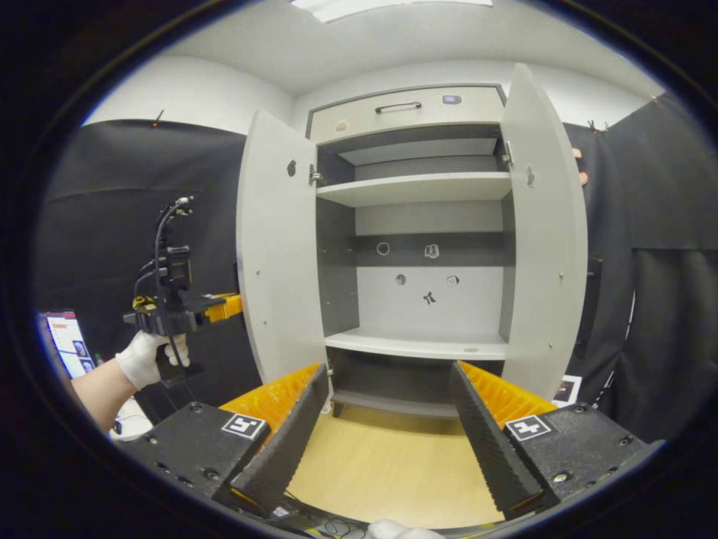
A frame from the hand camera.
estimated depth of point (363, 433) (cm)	64.2
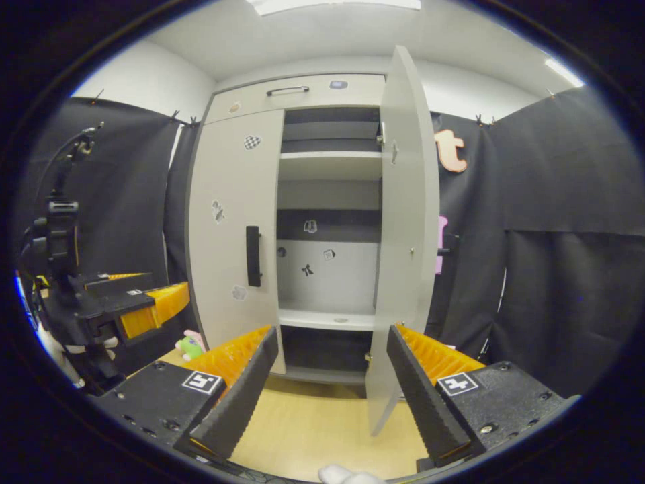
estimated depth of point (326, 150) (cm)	72.4
